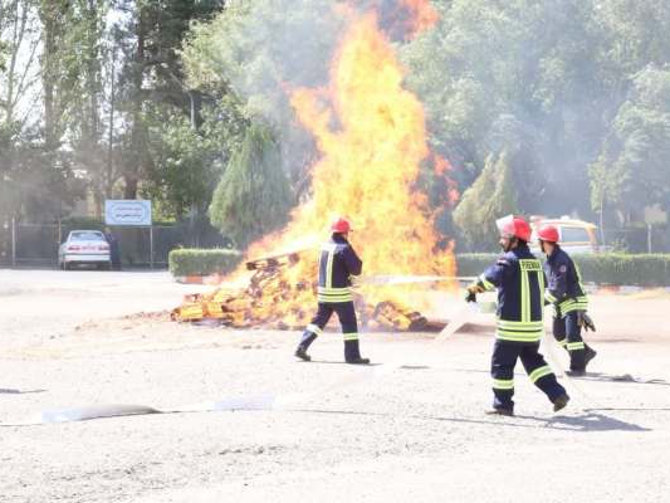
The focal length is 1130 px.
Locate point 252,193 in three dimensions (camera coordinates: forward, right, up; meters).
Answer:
(29.77, -2.19, 1.55)

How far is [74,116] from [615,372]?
116 feet

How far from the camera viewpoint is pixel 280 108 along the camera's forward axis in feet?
114

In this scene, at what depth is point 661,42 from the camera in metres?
30.1

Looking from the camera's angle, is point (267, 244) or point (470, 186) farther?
point (470, 186)

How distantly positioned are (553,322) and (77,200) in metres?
36.8

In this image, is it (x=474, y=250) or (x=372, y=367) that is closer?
(x=372, y=367)

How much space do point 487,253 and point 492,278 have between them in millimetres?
20918

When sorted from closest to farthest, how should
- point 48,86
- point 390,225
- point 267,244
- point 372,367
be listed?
point 372,367 < point 390,225 < point 267,244 < point 48,86

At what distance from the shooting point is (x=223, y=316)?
1657cm

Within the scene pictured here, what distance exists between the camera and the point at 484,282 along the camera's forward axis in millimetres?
8926

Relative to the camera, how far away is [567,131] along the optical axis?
3170cm

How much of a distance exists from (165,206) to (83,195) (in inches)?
230

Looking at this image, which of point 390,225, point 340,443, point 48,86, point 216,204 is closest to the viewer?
point 340,443

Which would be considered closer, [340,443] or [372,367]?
[340,443]

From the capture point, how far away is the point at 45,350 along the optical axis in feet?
46.4

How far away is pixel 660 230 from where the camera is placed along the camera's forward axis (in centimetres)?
3404

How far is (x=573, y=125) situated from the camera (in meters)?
31.5

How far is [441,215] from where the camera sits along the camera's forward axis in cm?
3240

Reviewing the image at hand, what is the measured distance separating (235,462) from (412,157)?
9.96 meters

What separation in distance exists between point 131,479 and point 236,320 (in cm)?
979

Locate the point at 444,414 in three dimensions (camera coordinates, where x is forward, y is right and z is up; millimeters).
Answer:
(8849, 860, -1280)

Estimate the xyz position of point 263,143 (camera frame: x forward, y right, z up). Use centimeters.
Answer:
(3011, -192, 287)
